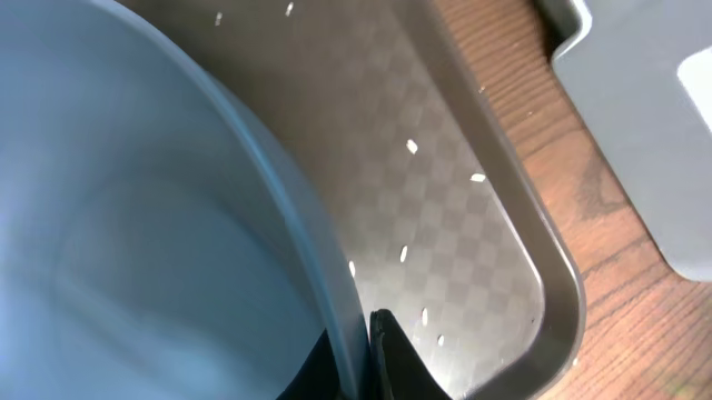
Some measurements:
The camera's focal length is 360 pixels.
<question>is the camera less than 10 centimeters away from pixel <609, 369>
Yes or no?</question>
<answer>No.</answer>
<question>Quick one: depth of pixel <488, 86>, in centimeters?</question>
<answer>Approximately 21.1 centimeters.</answer>
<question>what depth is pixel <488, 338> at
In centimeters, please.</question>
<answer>Somewhere near 19.7 centimeters.</answer>
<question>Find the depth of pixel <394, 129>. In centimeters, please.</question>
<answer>19.6 centimeters, roughly.</answer>
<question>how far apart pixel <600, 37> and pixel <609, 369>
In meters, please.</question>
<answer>~0.188 meters</answer>
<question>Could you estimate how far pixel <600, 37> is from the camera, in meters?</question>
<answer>Depth: 0.184 meters.</answer>
